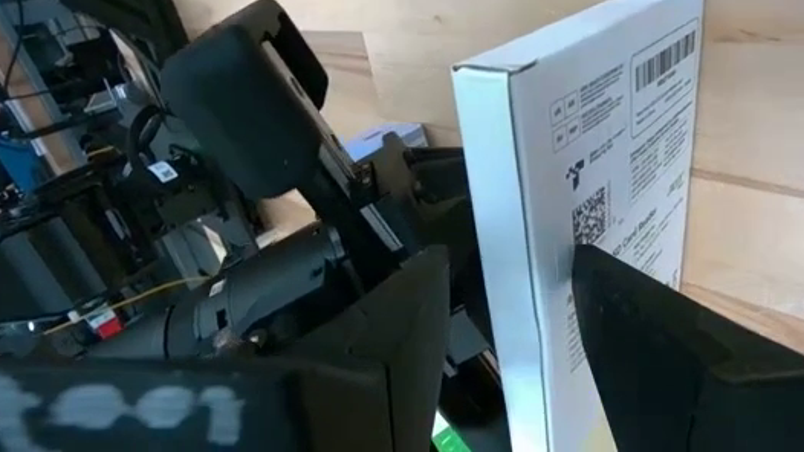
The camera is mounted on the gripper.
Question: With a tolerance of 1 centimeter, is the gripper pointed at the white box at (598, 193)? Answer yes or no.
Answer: No.

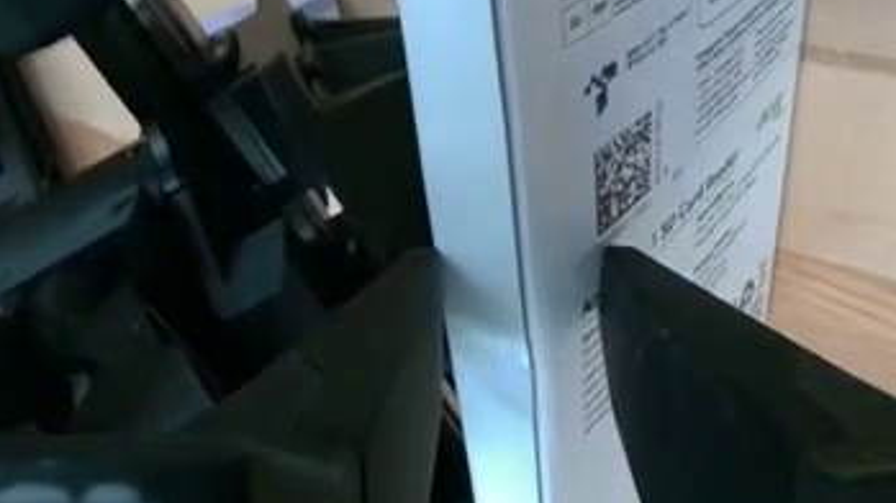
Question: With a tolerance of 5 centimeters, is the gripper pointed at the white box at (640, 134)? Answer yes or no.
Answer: Yes.

